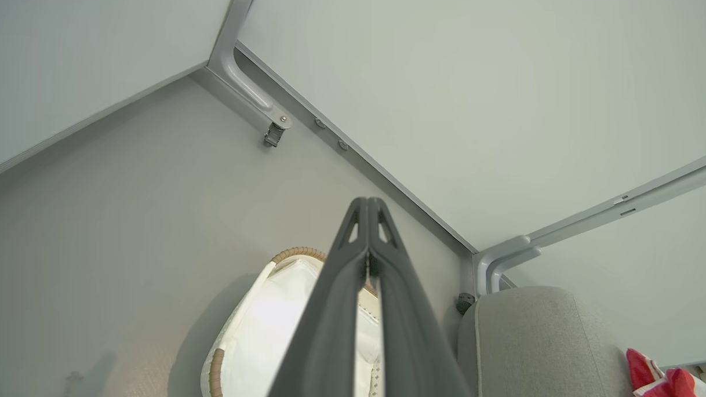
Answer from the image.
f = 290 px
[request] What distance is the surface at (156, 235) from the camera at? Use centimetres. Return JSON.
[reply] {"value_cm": 45.6}
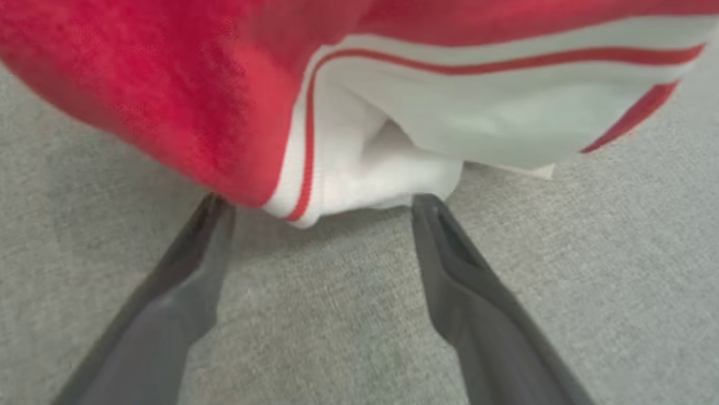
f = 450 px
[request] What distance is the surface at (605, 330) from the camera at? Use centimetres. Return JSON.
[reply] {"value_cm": 16.2}
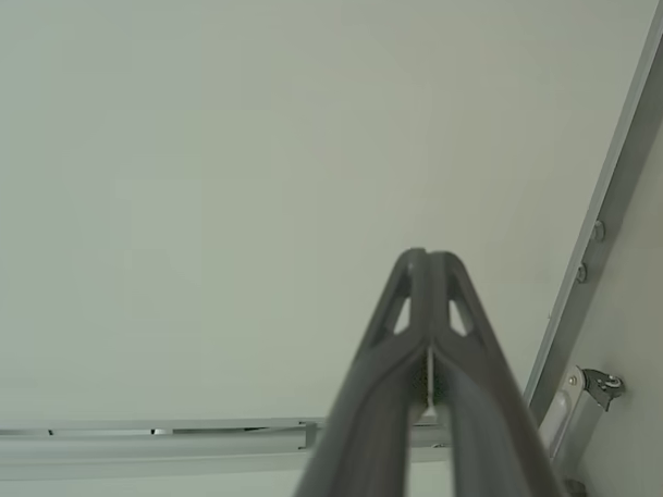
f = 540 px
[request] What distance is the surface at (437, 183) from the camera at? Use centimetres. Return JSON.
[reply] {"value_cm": 75.5}
